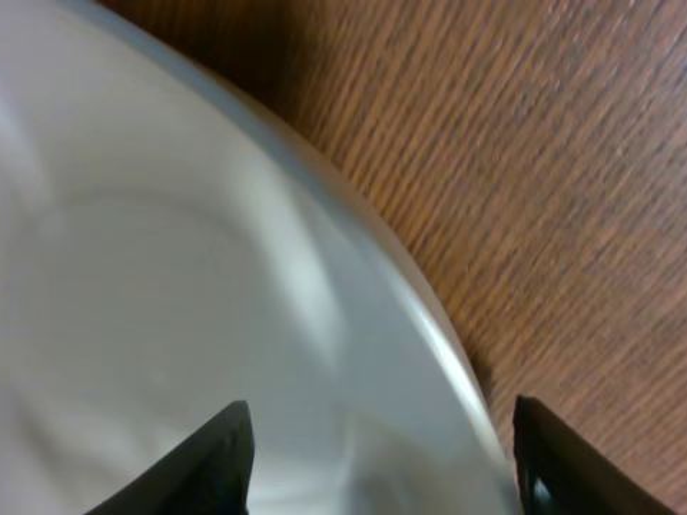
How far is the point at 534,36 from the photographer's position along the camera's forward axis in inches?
3.21

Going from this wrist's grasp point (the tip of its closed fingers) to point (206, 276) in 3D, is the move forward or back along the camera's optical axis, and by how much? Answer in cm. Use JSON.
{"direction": "forward", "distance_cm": 1.8}

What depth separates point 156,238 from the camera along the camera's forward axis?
113mm

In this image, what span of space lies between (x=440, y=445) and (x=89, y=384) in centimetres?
10.1

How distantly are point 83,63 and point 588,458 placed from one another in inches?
4.76

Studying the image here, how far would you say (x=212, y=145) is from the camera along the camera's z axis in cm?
10.0

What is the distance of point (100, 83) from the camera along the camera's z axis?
0.336ft

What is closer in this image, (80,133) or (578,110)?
(578,110)

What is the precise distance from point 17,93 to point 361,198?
0.081m

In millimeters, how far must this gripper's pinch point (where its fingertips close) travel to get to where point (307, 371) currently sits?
25

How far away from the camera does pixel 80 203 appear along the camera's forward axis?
0.379ft

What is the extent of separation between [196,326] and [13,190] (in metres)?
0.057

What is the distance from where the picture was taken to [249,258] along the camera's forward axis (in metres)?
0.107

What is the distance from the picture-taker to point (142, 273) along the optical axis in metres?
0.118

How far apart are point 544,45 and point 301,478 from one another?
11.7cm

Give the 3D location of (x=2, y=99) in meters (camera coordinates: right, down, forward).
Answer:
(-0.078, -0.036, 0.110)

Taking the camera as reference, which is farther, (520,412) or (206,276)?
(206,276)

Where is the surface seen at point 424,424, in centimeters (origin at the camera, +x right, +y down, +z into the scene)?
(1.9, 4.0, 10.9)

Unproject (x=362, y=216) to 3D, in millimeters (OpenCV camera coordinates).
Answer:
(4, -9, 100)

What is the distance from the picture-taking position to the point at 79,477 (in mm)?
153

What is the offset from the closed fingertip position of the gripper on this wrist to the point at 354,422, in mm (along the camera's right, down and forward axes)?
(-3, 6, 19)

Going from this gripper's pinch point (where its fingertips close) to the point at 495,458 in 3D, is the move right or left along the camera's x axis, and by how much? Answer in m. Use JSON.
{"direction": "right", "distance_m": 0.030}

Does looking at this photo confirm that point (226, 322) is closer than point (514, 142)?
No

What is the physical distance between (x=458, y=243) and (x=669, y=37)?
5.2 centimetres

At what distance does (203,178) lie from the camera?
0.103m
